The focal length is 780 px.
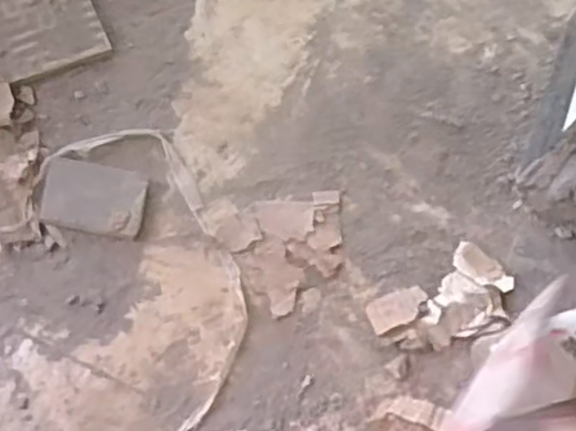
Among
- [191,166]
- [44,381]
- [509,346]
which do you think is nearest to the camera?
[509,346]

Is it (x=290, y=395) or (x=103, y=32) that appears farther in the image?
(x=103, y=32)

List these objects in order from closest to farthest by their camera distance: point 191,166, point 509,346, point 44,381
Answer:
point 509,346 → point 44,381 → point 191,166

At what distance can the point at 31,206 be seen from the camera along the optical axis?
0.610 m

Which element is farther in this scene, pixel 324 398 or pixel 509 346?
pixel 324 398

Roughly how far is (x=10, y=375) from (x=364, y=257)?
28.9 cm

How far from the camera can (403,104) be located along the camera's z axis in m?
0.688

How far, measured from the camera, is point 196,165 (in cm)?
65.0

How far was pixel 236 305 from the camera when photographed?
2.019 feet

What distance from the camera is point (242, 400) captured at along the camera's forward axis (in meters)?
0.594

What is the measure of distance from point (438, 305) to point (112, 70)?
0.335 metres

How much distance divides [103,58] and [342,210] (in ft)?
0.799

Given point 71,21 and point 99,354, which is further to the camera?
point 71,21

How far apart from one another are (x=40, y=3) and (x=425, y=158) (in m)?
0.361

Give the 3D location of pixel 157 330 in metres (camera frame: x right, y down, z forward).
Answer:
(-0.101, 0.089, 0.606)

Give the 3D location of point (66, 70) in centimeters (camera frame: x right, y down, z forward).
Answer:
(-19.0, -12.5, 65.3)

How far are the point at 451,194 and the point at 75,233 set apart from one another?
313 millimetres

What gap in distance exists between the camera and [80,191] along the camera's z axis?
2.016 feet

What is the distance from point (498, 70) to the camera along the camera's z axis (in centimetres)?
71.1

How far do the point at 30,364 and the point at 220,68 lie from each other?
293 mm

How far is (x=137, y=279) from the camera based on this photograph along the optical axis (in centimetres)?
61.3

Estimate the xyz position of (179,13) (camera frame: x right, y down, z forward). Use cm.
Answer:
(-9.7, -18.2, 69.0)

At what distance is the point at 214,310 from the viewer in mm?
615
